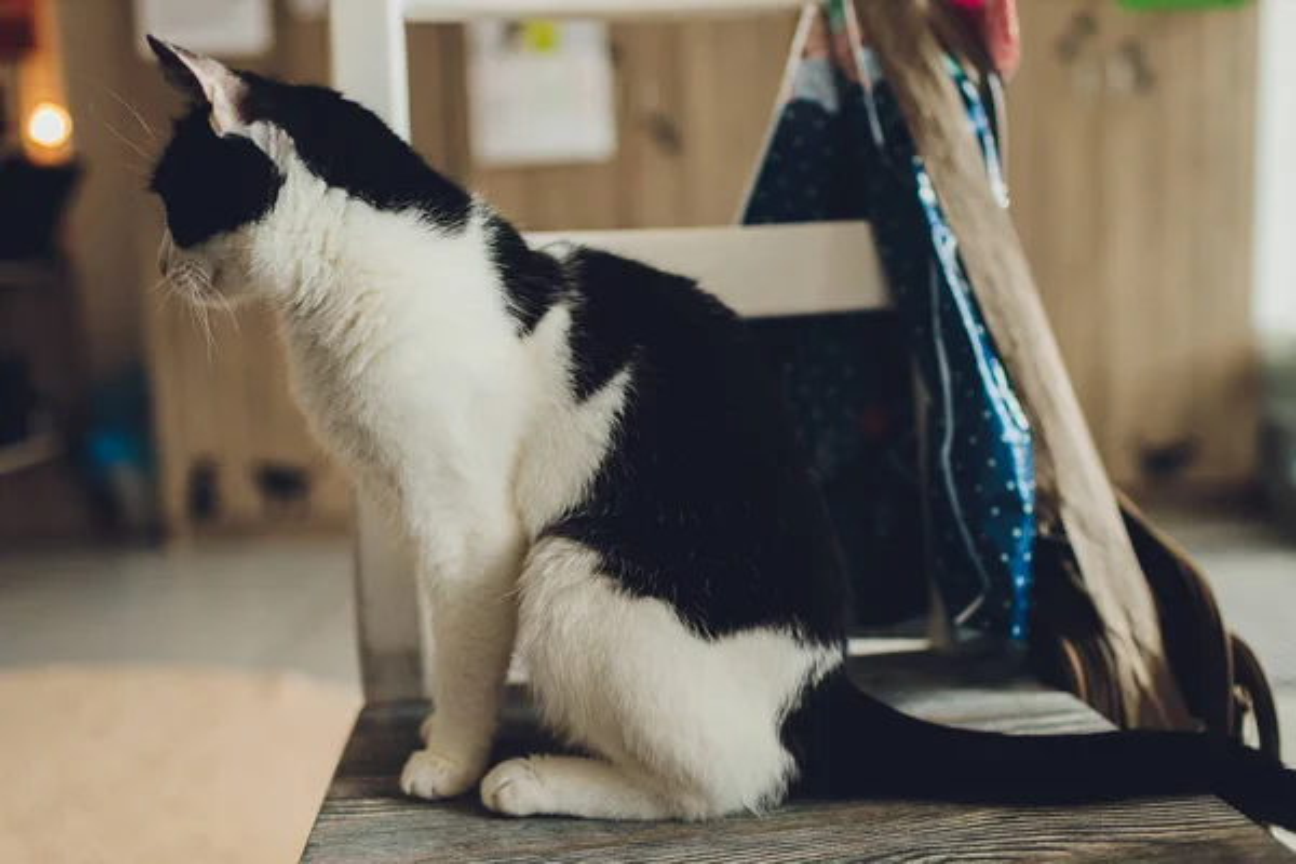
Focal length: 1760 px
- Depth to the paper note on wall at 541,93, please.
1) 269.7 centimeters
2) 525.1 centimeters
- 1) 269.7 centimeters
